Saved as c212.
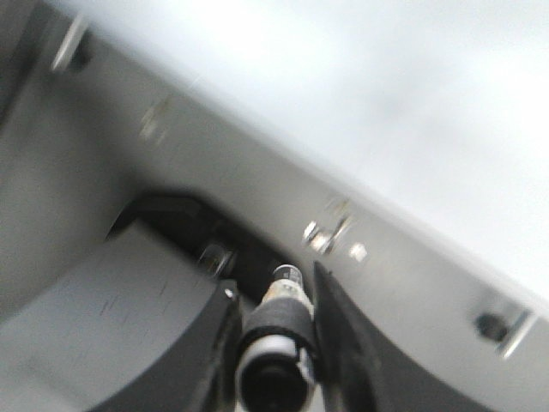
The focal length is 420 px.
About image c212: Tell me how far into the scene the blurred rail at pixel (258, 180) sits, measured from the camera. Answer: 1.037 metres.
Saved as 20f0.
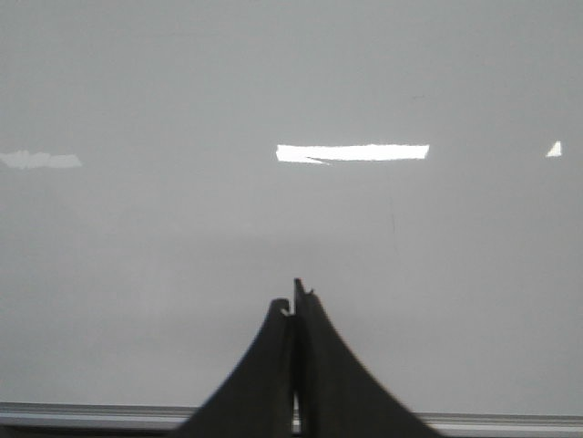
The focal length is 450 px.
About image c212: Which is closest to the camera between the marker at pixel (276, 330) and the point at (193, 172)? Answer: The marker at pixel (276, 330).
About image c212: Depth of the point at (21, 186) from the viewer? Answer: 1.114 metres.
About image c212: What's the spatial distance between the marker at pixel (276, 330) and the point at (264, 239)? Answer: 0.958 metres.
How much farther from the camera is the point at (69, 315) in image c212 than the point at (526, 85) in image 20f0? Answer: 0.334 metres.
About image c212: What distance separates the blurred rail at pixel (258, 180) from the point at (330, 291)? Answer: 0.939 metres.
